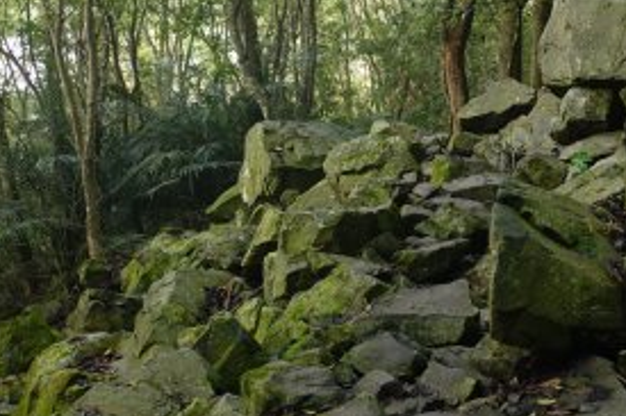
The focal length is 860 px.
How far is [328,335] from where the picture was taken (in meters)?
5.62

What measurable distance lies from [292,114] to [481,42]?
5.53 metres

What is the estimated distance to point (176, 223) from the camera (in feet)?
40.3

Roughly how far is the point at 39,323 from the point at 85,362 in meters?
1.82

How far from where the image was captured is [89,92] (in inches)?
412

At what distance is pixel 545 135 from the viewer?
26.3 feet

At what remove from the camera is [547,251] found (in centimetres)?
446

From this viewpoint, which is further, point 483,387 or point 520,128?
point 520,128

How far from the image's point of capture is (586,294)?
443cm

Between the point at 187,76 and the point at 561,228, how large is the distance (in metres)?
13.5

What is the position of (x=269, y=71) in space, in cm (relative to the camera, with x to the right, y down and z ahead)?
(-79, -254, 1591)

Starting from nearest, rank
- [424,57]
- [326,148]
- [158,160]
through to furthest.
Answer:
[326,148] → [158,160] → [424,57]

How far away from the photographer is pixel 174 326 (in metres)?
7.45

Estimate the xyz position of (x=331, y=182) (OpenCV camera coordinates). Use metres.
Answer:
(0.19, -0.26, 8.61)

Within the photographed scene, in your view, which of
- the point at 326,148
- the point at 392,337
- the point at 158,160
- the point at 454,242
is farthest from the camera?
the point at 158,160

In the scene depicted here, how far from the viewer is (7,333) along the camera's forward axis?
9.64 metres

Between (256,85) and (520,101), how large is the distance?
12.7 feet

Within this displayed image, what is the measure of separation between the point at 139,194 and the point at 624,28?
23.1 feet

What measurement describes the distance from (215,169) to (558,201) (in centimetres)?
773

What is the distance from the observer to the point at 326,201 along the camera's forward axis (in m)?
8.35

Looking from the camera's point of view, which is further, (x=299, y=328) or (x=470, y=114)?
(x=470, y=114)

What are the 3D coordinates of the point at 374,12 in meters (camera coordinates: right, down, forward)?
(1.93, -6.15, 26.53)

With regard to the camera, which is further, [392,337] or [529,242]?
[392,337]
